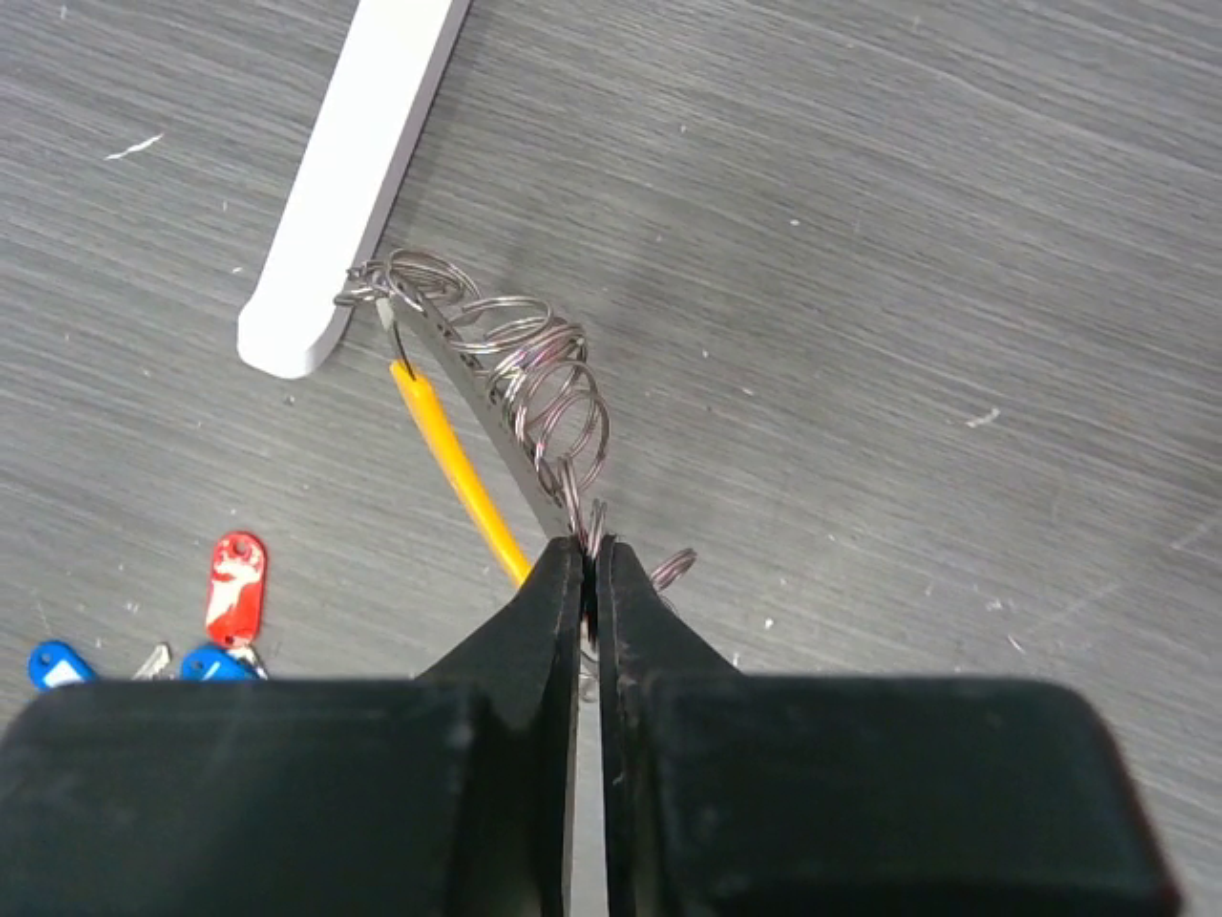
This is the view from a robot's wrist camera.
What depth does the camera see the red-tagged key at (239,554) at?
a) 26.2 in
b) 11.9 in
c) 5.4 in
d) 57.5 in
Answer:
b
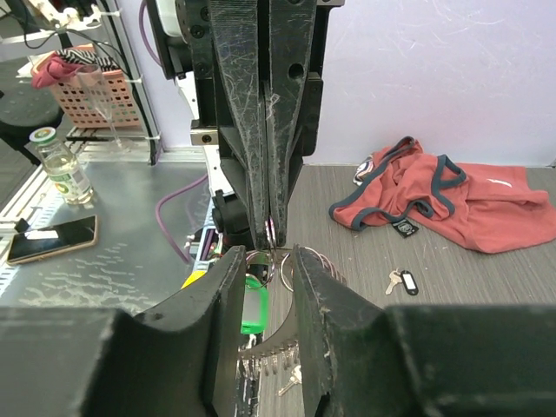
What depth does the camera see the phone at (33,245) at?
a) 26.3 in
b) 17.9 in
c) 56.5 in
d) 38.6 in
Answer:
a
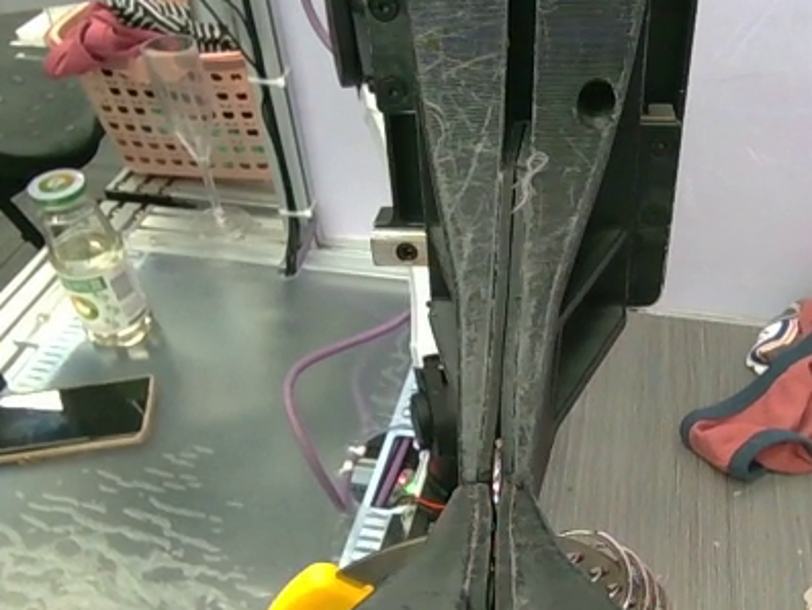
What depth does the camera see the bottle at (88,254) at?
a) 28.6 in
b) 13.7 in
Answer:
a
